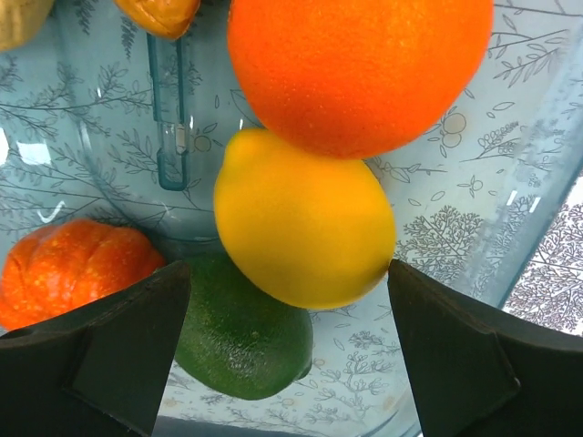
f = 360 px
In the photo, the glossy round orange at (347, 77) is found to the right of the gripper.
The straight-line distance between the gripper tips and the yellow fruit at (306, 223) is 3 cm.
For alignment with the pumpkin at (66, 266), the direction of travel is left.
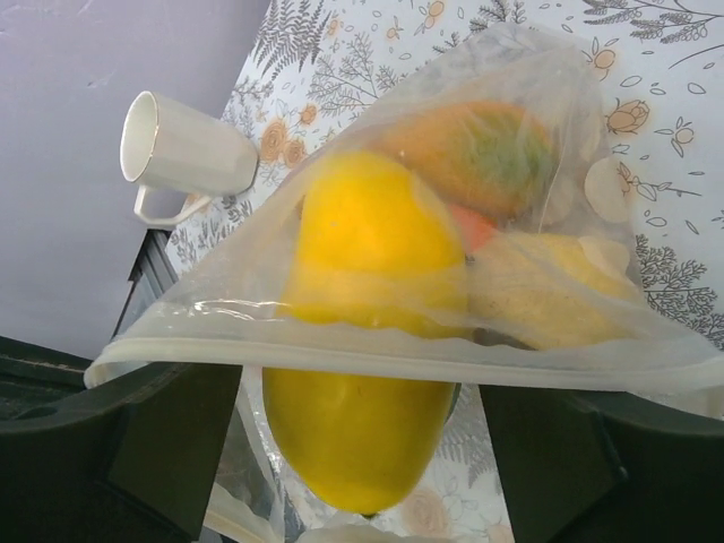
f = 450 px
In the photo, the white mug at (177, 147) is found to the left of the gripper.
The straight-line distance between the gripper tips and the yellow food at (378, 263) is 3 cm.
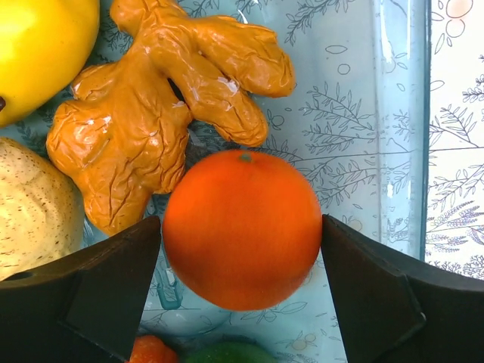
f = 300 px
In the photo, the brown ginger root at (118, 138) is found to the left of the gripper.
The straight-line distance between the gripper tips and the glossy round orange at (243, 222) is 4 cm.
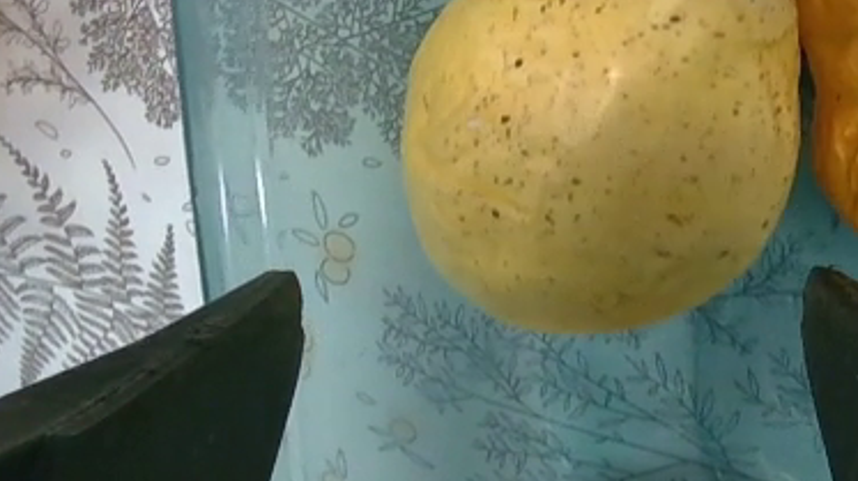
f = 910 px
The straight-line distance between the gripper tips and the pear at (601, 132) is 3 cm.
